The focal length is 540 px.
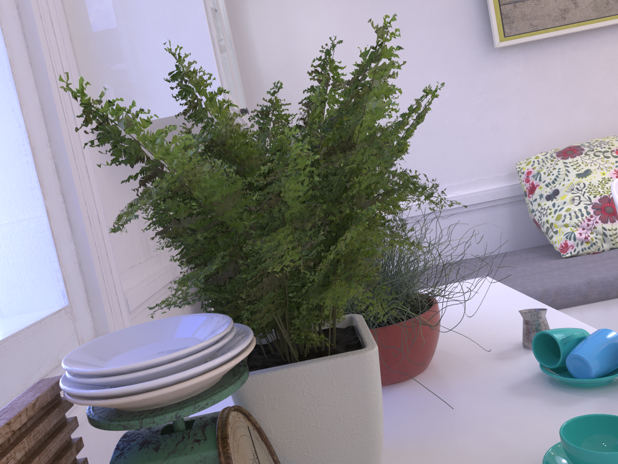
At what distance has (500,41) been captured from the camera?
7.87ft

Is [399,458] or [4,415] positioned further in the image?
[399,458]

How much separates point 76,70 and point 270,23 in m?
1.16

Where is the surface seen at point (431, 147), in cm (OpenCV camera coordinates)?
(57, -40, 249)

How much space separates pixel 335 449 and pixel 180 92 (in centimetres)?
41

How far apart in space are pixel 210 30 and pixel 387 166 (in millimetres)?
1275

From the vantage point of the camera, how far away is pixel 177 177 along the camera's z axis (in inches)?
19.0

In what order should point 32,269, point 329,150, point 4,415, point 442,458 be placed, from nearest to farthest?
point 4,415, point 329,150, point 442,458, point 32,269

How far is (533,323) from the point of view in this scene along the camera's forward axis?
0.91 metres

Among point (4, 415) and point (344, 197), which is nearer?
point (4, 415)

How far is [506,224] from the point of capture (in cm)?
253

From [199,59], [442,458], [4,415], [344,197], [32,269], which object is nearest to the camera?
[4,415]

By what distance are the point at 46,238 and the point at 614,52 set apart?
252cm

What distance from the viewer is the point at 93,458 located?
1143 millimetres

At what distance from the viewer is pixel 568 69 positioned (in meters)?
2.48

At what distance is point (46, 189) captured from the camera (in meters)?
1.25

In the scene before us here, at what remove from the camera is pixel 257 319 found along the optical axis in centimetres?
56

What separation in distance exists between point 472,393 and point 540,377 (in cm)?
11

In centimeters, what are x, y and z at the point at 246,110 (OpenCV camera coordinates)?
(-22, -43, 191)

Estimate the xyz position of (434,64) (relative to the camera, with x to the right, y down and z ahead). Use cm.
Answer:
(58, -77, 246)

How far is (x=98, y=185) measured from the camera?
144cm

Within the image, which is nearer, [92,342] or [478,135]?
[92,342]

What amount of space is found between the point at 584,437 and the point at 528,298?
683mm
